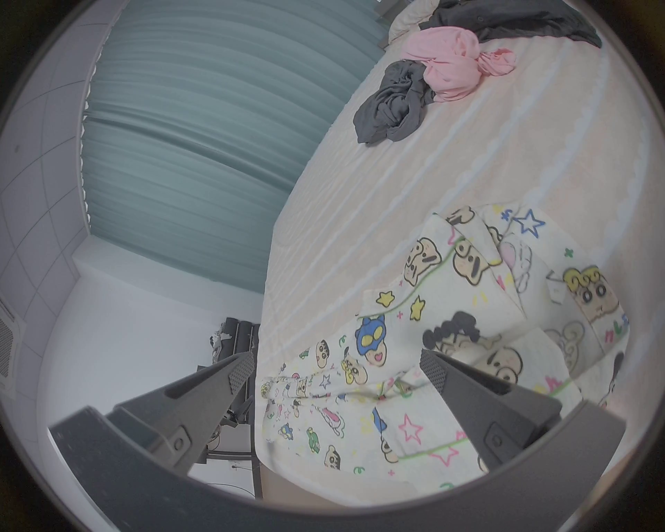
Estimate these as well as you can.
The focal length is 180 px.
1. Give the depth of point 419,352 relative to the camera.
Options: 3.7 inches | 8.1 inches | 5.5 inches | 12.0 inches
5.5 inches
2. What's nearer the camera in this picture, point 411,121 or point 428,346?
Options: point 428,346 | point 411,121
point 428,346
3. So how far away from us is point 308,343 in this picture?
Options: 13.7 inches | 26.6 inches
13.7 inches
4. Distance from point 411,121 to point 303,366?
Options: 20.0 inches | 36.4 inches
20.0 inches
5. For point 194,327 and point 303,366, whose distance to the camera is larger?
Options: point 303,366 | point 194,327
point 194,327
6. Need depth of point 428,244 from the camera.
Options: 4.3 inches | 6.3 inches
6.3 inches
